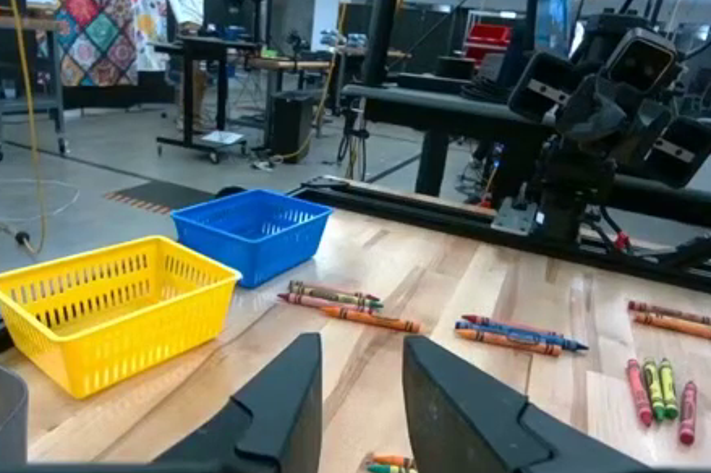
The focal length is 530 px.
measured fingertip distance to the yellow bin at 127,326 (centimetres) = 26.9
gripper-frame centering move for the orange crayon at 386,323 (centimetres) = 5.1 to the right, 15.7 down
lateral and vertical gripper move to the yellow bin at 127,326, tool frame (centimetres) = 13.5 to the left, 9.8 down
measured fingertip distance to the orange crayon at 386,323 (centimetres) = 37.3
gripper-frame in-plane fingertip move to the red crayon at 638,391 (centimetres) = 24.4 to the right, 17.9 down
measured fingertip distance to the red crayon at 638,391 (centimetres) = 39.7
